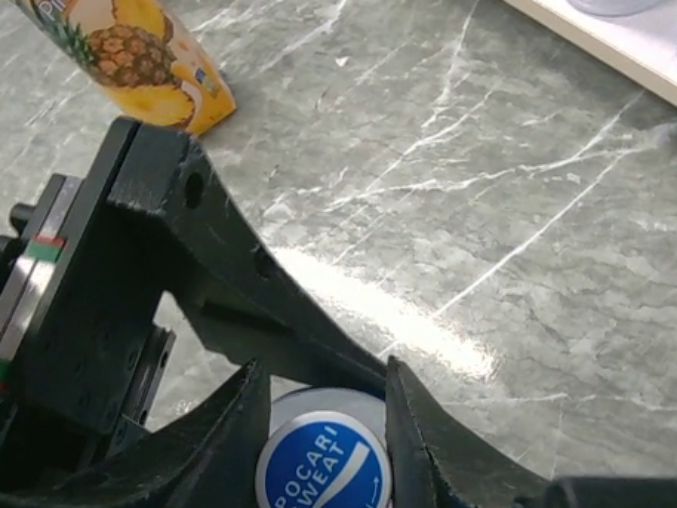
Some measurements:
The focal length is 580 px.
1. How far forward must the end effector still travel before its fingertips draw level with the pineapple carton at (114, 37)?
11.3 in.
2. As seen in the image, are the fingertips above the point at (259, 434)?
Yes.
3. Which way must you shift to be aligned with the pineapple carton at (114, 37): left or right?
Left.
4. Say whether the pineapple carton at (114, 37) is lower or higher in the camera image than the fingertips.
Higher.
